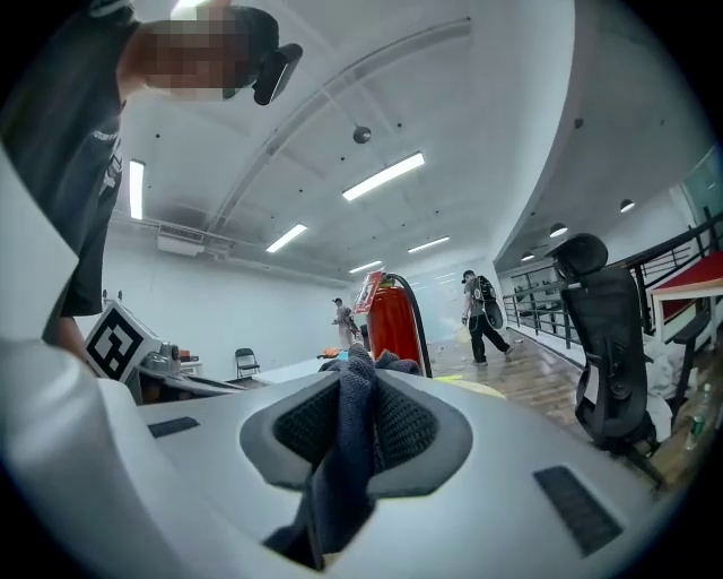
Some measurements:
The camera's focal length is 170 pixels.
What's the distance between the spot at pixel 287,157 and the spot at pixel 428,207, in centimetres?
363.9 cm

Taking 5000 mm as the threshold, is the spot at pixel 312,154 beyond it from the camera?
no

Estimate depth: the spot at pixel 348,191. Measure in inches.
88.6 in

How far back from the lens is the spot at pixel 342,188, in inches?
126.8 in

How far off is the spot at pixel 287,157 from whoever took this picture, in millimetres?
2263 mm

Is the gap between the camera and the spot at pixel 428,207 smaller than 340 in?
yes

